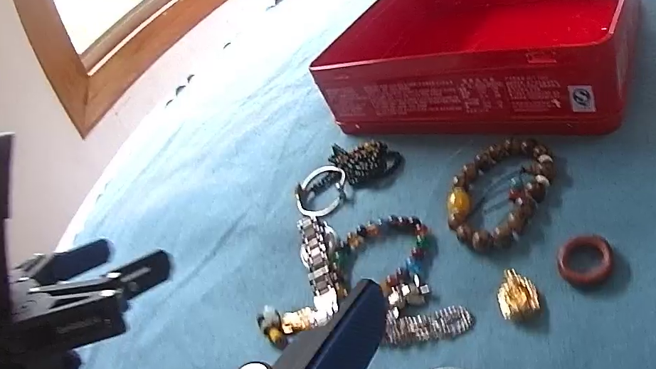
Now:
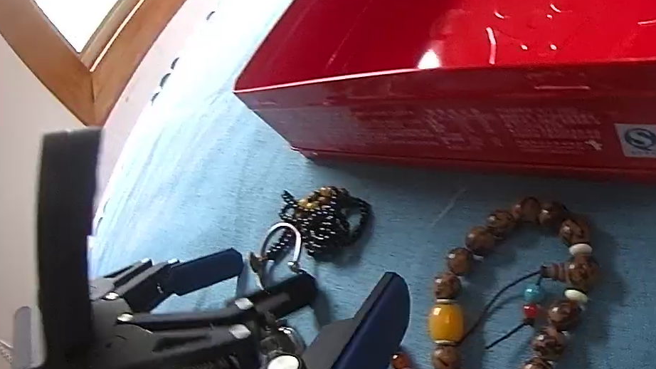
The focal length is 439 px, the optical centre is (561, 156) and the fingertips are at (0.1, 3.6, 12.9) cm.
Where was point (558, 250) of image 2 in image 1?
[532, 163]
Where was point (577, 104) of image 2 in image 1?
[549, 73]
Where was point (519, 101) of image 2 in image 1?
[518, 71]
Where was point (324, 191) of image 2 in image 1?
[367, 145]
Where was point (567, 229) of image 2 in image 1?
[537, 150]
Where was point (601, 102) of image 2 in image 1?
[562, 72]
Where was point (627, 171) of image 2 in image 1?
[574, 122]
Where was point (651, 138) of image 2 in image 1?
[587, 96]
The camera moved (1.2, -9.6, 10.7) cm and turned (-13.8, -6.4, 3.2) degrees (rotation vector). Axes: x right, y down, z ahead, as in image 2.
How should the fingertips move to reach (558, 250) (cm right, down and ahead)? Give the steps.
Match in image 1: (532, 163)
Lens distortion: small
With the camera's turn undone = (532, 163) rotated by (13.8, 6.4, -3.2) degrees = (579, 56)
Disparity in y = 56 - 250 = -194 px
Pixels from centre = 56 - 156 = -100 px
Depth = (focal length × move down - pixels from centre × move ahead) / disparity = (439 × (-9.6) - (-100) × 10.7) / (-194) = (-4214.4 - (-1070)) / (-194) = -3144.4 / (-194) = 16.2 cm
Right of the camera = (x - centre x) × depth / focal length = (558 - 561) × 16.2 / 439 = -0.1 cm
Down from the camera = (y - centre y) × depth / focal length = (250 - 156) × 16.2 / 439 = 3.5 cm
From the fingertips = (right, down, depth) - fingertips = (-0.1, 3.5, 16.2) - (0.1, 3.6, 12.9) = (-0.2, -0.1, 3.3) cm
Between the fingers? no
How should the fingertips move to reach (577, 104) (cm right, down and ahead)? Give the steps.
Match in image 1: (549, 73)
Lens distortion: small
With the camera's turn undone = (549, 73) rotated by (13.8, 6.4, -3.2) degrees = (591, -45)
Disparity in y = -45 - 104 = -149 px
Pixels from centre = -45 - 156 = -201 px
Depth = (focal length × move down - pixels from centre × move ahead) / disparity = (439 × (-9.6) - (-201) × 10.7) / (-149) = (-4214.4 - (-2150.7)) / (-149) = -2063.7 / (-149) = 13.9 cm
Right of the camera = (x - centre x) × depth / focal length = (577 - 561) × 13.9 / 439 = 0.5 cm
Down from the camera = (y - centre y) × depth / focal length = (104 - 156) × 13.9 / 439 = -1.6 cm
From the fingertips = (right, down, depth) - fingertips = (0.5, -1.6, 13.9) - (0.1, 3.6, 12.9) = (0.4, -5.2, 1.0) cm
Between the fingers? no
